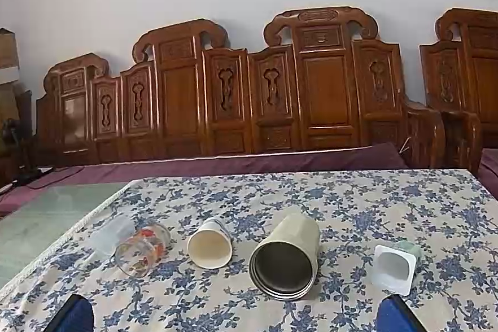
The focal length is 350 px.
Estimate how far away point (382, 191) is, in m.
0.751
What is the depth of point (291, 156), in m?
1.437
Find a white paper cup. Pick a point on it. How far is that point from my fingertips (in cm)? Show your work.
Where the fingertips would meet: pixel (237, 298), depth ≈ 12.9 cm
White paper cup: pixel (209, 248), depth ≈ 56.0 cm
Forward = object depth - fingertip depth = 56.0 - 12.9 = 43.1 cm
Right of the fingertips ≈ -4.1 cm
Down from the fingertips ≈ 3.9 cm
Total distance = sqrt(forward^2 + right^2 + down^2) = sqrt(43.1^2 + (-4.1)^2 + 3.9^2) = 43.5 cm
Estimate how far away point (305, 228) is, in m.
0.500
